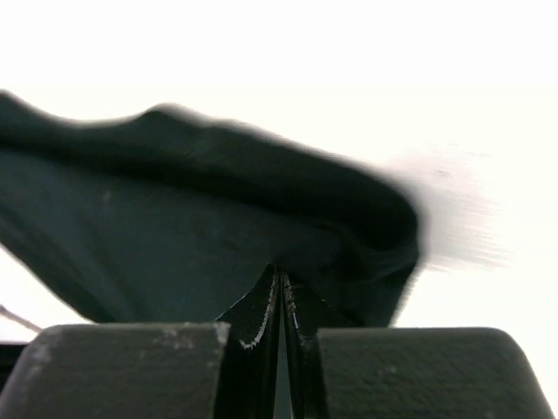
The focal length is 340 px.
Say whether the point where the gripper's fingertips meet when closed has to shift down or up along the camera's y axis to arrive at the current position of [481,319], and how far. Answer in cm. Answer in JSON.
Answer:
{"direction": "down", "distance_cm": 2.3}

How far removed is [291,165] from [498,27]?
0.070m

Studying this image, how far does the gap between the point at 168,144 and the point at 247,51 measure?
0.058m

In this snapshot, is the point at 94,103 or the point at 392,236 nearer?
the point at 392,236

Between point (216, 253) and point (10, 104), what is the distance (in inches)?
5.31

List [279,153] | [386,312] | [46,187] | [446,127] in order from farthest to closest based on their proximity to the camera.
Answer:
[46,187] > [386,312] > [279,153] > [446,127]

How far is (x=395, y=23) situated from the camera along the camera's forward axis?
0.268 feet

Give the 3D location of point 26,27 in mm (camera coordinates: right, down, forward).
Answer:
(-106, -77, 139)

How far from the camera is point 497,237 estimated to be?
107 mm

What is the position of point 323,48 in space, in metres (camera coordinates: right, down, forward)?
(0.010, -0.045, 0.093)

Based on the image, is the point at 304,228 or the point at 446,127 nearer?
the point at 446,127

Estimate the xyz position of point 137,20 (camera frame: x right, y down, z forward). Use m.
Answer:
(-0.050, -0.065, 0.114)

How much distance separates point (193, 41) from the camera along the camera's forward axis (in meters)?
0.110

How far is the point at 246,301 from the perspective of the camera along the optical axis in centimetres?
9.6

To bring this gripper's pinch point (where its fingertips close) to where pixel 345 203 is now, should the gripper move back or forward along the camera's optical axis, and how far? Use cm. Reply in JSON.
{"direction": "back", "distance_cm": 2.6}

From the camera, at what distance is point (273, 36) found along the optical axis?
0.097 meters

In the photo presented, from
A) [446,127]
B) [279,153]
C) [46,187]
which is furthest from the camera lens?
[46,187]

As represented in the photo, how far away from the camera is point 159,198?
168 millimetres

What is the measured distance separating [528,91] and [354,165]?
1.96 inches

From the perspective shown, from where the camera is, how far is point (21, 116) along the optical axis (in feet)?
0.584

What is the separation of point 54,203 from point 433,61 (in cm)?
22.2

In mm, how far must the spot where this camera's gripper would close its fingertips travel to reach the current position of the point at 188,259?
58

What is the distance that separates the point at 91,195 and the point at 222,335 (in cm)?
18.9

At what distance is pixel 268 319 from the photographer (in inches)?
3.32

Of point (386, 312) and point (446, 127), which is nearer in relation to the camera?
point (446, 127)

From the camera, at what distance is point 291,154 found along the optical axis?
0.121m

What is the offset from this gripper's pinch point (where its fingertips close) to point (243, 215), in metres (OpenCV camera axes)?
(-0.017, -0.018, 0.000)
